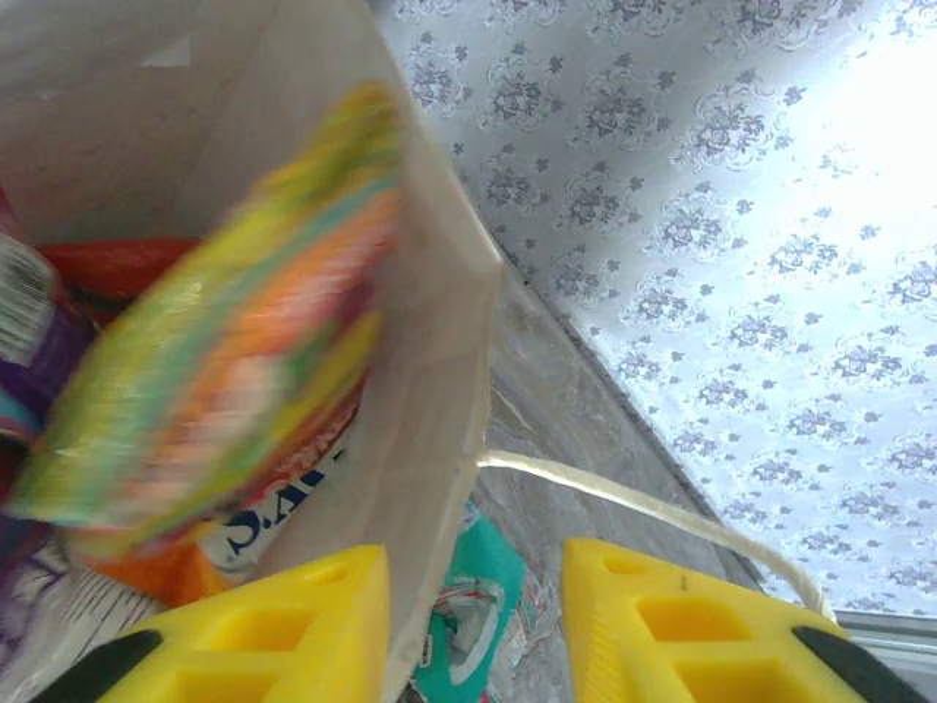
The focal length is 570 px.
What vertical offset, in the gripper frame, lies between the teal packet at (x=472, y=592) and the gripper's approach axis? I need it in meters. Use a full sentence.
In tool coordinates, the vertical delta from the gripper's pointing axis to the teal packet at (x=472, y=592) is 0.243 meters down.
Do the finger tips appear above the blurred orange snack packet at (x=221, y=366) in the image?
No.
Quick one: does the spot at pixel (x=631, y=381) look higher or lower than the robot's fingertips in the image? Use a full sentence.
In the image, the spot at pixel (x=631, y=381) appears higher than the robot's fingertips.
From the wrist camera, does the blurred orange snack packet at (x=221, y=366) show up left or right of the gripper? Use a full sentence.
In the photo, the blurred orange snack packet at (x=221, y=366) is found to the left of the gripper.
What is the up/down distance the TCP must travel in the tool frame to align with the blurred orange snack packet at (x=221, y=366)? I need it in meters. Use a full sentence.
In the eye-in-hand camera, the up/down gap between the gripper's aim and the blurred orange snack packet at (x=221, y=366) is 0.009 meters up.
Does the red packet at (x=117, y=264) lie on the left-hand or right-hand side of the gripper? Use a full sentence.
To grasp the red packet at (x=117, y=264), the jaws have to slide left.
